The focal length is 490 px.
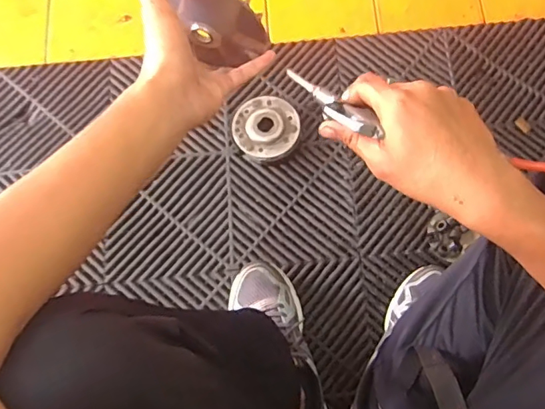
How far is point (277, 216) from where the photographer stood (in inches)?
31.86

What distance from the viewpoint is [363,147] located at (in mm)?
359

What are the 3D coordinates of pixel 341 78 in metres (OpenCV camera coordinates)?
(0.125, -0.223, 0.854)

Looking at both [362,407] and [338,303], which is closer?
[362,407]

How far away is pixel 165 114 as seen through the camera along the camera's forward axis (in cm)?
39.8

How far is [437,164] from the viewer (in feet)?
1.065

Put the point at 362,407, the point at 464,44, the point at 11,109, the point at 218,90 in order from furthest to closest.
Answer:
1. the point at 11,109
2. the point at 464,44
3. the point at 362,407
4. the point at 218,90

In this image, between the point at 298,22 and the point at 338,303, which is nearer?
the point at 338,303

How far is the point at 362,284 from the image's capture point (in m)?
0.757

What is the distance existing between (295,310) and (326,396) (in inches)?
5.36

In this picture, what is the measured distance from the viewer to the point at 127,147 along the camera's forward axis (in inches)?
15.12

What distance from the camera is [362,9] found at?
0.885 metres

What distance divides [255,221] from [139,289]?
20.4 centimetres

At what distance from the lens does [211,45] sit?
47.3 centimetres

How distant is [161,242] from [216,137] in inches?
7.76

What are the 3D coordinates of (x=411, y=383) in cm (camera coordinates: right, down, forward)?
(16.3, 20.9, 55.4)

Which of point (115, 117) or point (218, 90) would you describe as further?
point (218, 90)

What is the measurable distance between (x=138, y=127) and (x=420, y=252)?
51.5 cm

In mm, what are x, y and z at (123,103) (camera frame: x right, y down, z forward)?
(-107, -74, 381)

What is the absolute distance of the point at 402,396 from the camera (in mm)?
562

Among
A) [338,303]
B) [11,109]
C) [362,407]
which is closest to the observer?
[362,407]

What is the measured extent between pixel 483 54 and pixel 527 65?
0.080 m

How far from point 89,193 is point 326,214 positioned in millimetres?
485
